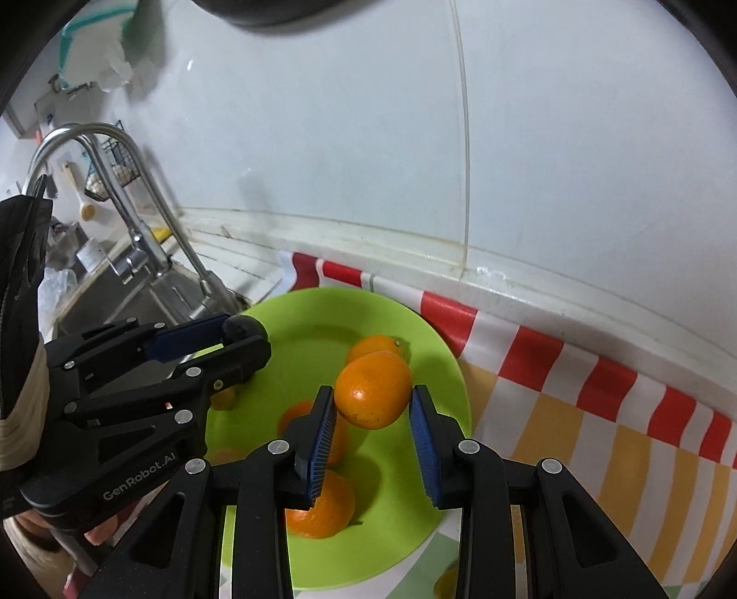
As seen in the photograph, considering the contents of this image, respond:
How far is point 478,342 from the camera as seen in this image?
0.189m

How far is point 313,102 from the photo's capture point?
14.9 centimetres

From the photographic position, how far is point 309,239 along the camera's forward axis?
0.248 meters

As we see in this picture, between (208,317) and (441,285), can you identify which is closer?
(208,317)

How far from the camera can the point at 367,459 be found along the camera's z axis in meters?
0.151

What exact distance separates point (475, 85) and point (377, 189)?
0.100m

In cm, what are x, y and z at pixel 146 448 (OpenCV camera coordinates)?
(-7.2, 4.2, 6.2)

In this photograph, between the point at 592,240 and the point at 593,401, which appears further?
the point at 593,401

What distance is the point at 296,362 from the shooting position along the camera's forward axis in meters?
0.205

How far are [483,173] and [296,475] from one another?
0.534 ft

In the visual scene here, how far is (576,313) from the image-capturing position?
0.148 m

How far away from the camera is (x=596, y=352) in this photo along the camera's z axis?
146 millimetres

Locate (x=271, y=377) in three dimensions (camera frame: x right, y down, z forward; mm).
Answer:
(-76, 45, 200)

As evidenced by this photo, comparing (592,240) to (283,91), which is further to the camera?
(283,91)

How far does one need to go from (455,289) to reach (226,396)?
17.8 centimetres

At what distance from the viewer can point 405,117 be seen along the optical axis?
0.132m

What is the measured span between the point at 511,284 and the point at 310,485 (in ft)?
0.540
